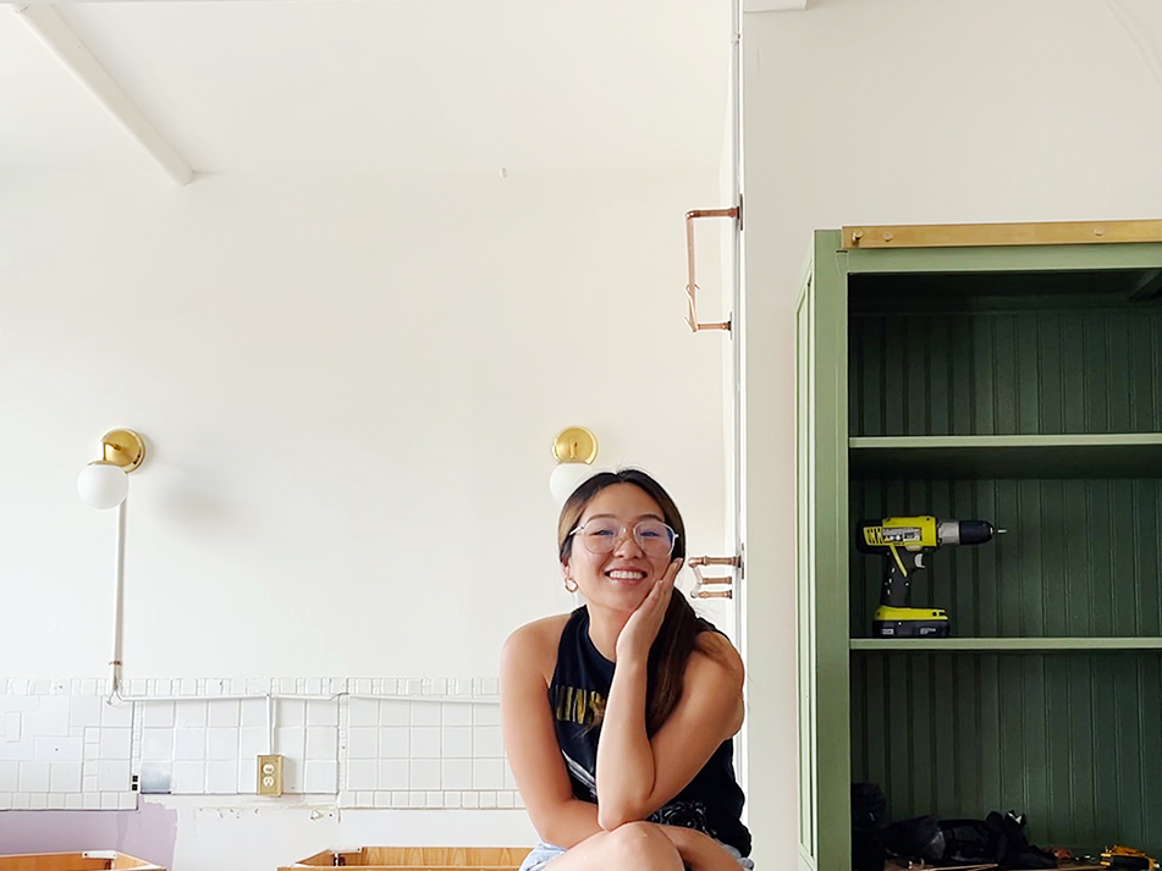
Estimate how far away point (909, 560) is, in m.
2.582
